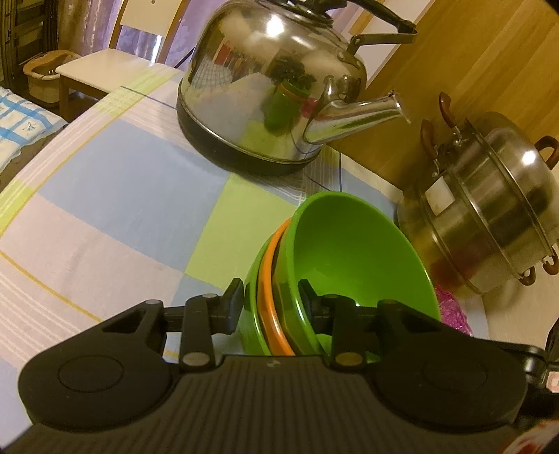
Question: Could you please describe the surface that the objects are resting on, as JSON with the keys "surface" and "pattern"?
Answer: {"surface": "tabletop", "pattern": "pale blocks of blue, green and white with thin lines"}

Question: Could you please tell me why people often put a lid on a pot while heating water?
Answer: A lid traps heat and steam, so the water comes to a boil faster and uses less energy.

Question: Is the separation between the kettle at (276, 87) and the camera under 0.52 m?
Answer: Yep.

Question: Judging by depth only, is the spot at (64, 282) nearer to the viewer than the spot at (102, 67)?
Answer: Yep.

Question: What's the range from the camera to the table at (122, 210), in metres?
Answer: 0.222 m.

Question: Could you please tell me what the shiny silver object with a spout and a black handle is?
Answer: It is a metal kettle.

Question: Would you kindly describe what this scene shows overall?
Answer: A black gripper is reaching over a table with a pale patterned covering, close to some nested green and orange bowls. Behind them are a shiny metal kettle and some stacked metal pots with brown handles. A light-coloured seat can be seen in the background at the upper left.

